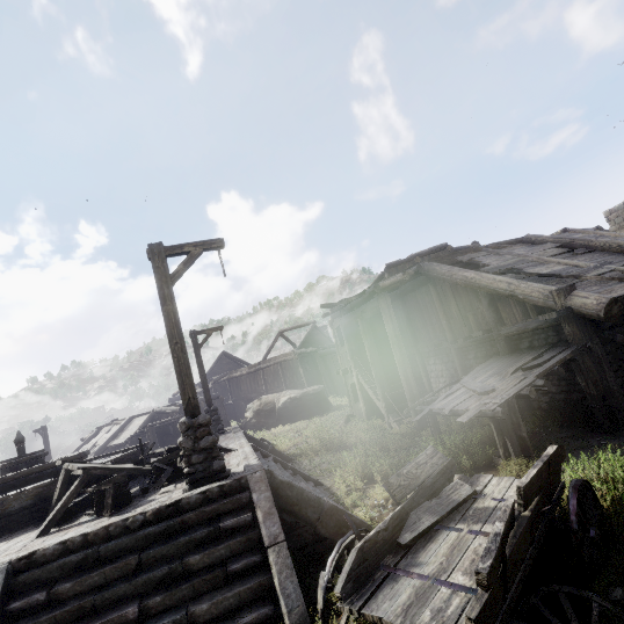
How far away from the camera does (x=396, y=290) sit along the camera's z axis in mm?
16257

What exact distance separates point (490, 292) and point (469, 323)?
1.65 meters

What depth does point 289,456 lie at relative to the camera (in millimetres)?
14971

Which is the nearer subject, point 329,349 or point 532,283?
point 532,283

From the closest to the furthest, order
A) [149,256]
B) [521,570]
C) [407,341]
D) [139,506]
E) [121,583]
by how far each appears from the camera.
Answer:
[521,570]
[121,583]
[139,506]
[149,256]
[407,341]

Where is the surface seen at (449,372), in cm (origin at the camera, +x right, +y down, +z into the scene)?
(517, 231, 1385)

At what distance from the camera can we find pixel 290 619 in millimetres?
4583

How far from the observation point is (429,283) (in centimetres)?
1370

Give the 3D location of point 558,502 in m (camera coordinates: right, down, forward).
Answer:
(3.07, 2.38, 4.59)

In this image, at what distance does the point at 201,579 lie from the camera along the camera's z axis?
5103 millimetres

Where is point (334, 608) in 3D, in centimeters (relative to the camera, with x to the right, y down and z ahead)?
(30, 380, 477)

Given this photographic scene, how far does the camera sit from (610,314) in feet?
25.9

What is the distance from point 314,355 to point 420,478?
2971cm

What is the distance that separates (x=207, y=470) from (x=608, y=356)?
359 inches

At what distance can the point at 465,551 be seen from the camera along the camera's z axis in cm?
406

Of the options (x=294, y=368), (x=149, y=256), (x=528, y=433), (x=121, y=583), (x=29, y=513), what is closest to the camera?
(x=121, y=583)

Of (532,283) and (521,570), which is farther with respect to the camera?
(532,283)

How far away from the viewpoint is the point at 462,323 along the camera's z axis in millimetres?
12575

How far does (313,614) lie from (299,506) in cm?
166

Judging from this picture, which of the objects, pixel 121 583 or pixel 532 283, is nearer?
pixel 121 583

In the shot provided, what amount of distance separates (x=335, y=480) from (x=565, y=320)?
6.80 metres

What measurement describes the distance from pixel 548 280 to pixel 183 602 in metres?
10.8

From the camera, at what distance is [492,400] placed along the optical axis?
7.87m
